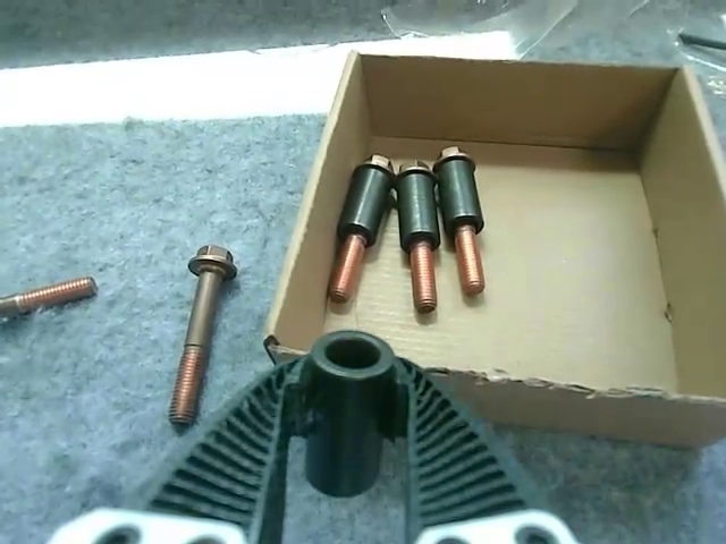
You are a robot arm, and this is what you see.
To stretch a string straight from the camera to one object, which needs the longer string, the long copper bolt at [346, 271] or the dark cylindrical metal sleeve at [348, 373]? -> The long copper bolt.
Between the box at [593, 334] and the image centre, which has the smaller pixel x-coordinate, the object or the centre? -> The centre.
